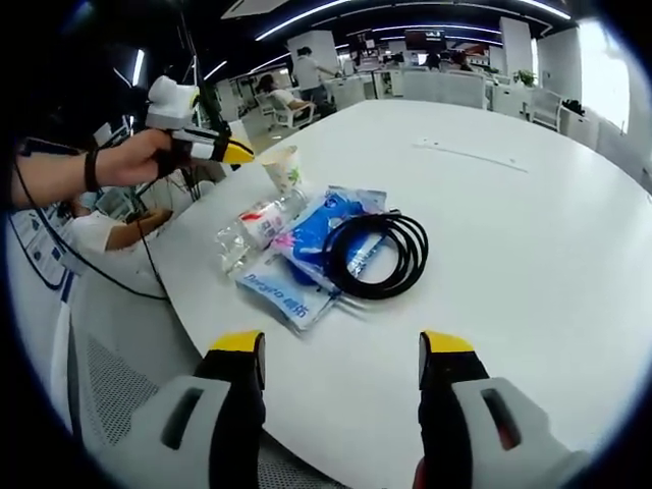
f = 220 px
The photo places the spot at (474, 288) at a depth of nineteen centimetres.
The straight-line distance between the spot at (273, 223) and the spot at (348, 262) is twelve centimetres.
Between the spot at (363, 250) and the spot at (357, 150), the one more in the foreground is the spot at (363, 250).
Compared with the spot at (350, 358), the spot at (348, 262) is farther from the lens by six centimetres.
